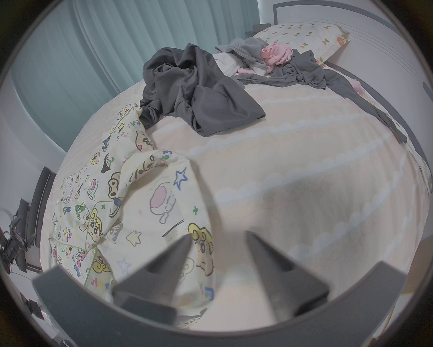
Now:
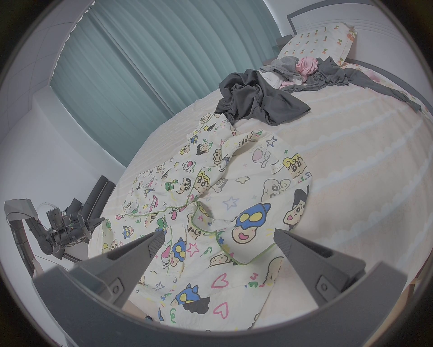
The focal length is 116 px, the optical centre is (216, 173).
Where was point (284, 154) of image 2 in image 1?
[192, 214]
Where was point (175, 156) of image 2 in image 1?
[88, 164]
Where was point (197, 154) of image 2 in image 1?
[102, 170]
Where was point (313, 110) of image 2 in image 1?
[269, 118]
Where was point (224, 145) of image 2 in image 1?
[124, 167]
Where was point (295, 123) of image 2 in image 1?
[235, 138]
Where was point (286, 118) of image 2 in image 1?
[221, 128]
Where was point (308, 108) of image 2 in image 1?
[262, 115]
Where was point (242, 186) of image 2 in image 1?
[134, 249]
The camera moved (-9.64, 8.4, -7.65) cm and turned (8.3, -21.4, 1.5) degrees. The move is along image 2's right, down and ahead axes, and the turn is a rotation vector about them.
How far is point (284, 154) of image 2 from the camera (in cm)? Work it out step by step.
Match in image 1: (192, 214)
Lens distortion: too large to triangulate
Estimated depth ≈ 17.9 cm
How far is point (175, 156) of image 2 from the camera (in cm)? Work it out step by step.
Match in image 1: (88, 164)
Lens distortion: too large to triangulate
Estimated depth ≈ 38.8 cm
